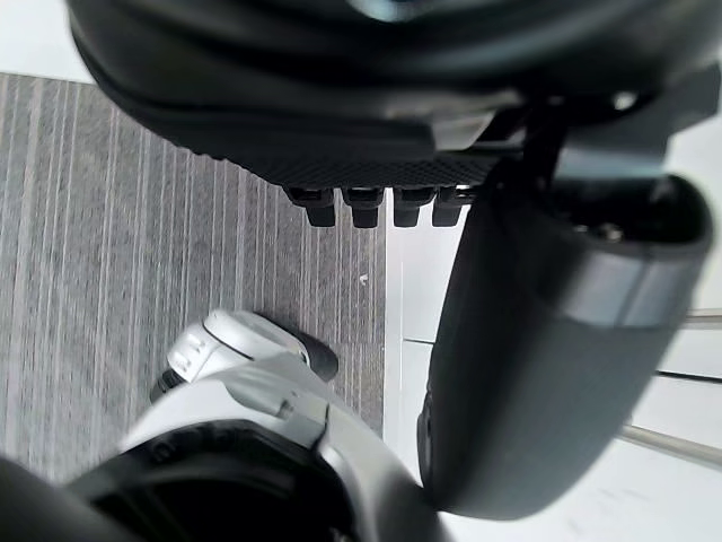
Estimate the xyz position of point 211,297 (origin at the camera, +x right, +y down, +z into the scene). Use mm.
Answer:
(-296, 22, 594)

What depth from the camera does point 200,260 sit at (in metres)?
0.591

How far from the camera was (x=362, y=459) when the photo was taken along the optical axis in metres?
0.124

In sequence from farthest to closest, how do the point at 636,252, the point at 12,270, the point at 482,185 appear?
1. the point at 12,270
2. the point at 482,185
3. the point at 636,252

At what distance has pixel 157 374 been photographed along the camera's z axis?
0.567 m

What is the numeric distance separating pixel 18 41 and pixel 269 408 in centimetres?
72.0

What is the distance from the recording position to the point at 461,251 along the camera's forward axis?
0.063 meters

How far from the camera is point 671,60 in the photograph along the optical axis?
41 mm

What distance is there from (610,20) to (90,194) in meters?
0.724

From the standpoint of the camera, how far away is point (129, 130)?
0.569 m

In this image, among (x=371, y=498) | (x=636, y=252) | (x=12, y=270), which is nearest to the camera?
(x=636, y=252)

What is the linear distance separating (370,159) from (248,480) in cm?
8.5

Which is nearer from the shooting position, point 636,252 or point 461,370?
point 636,252

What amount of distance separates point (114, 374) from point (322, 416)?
1.907 ft

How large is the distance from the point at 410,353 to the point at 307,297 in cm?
22.6

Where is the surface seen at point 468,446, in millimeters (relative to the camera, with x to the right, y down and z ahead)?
(18, 32, 67)

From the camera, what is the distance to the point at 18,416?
51.9cm

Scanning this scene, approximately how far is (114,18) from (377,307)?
64.1 centimetres

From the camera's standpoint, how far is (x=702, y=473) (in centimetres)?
16.7

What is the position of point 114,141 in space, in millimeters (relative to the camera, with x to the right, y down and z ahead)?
(-444, -241, 562)

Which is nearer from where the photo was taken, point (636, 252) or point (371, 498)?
point (636, 252)

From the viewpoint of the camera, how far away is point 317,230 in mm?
650
